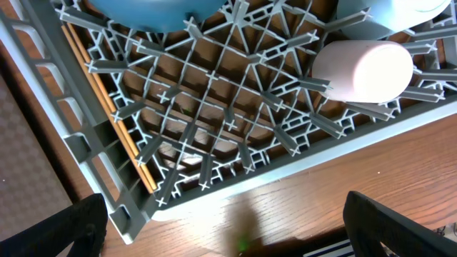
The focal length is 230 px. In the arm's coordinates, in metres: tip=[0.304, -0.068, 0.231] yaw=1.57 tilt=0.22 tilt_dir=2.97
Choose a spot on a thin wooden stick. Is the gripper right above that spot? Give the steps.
Thin wooden stick: at (94, 79)
Spot straight below the gripper: (220, 116)
Error right in the image ≈ -0.161 m
Error up in the image ≈ 0.051 m
Image right, in the arm's axes = (cos(yaw), sin(yaw)) = (cos(1.57), sin(1.57)) = (0.001, 1.000)
Image up, in the arm's axes = (-sin(yaw), cos(yaw)) = (-1.000, 0.001)
Move = error right · image right + error up · image up = -0.161 · (0.001, 1.000) + 0.051 · (-1.000, 0.001) = (-0.051, -0.161) m
Goal = tip + move = (0.304, -0.068) + (-0.051, -0.161) = (0.253, -0.229) m
Distance to move = √((-0.051)² + (-0.161)²) = 0.169 m
Lined up (within 0.02 m)? 0.169 ≥ 0.02, so no
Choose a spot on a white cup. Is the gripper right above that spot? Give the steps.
White cup: at (365, 66)
Spot straight below the gripper: (220, 116)
Error right in the image ≈ 0.134 m
Error up in the image ≈ 0.066 m
Image right, in the arm's axes = (cos(yaw), sin(yaw)) = (cos(1.57), sin(1.57)) = (0.001, 1.000)
Image up, in the arm's axes = (-sin(yaw), cos(yaw)) = (-1.000, 0.001)
Move = error right · image right + error up · image up = 0.134 · (0.001, 1.000) + 0.066 · (-1.000, 0.001) = (-0.066, 0.134) m
Goal = tip + move = (0.304, -0.068) + (-0.066, 0.134) = (0.238, 0.066) m
Distance to move = √((-0.066)² + 0.134²) = 0.149 m
Lined up (within 0.02 m)? 0.149 ≥ 0.02, so no
